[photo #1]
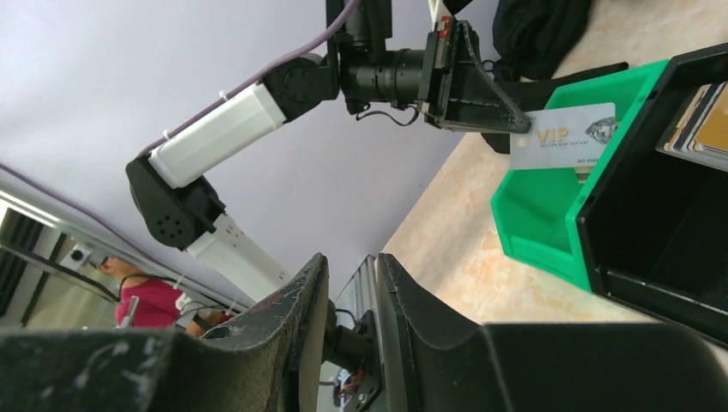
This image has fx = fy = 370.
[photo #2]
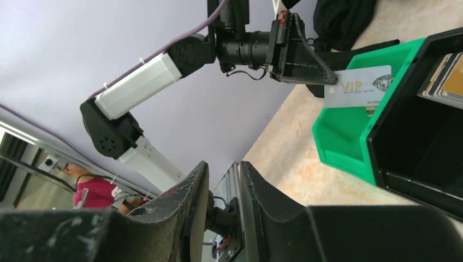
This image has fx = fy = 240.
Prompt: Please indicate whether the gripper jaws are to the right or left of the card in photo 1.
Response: left

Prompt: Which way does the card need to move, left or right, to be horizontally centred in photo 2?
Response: left

